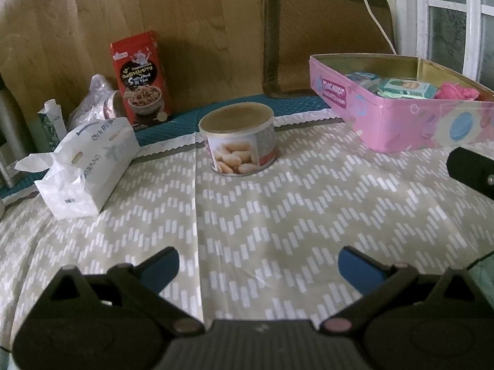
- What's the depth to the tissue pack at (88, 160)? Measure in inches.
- ~9.4 in
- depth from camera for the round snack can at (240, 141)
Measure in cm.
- ~23.7 cm
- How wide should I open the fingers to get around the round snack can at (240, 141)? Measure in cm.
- ~7.2 cm
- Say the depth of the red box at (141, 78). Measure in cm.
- ~37.5 cm
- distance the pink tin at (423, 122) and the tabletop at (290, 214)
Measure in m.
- ~0.193 m
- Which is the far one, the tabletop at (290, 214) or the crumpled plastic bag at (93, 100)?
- The crumpled plastic bag
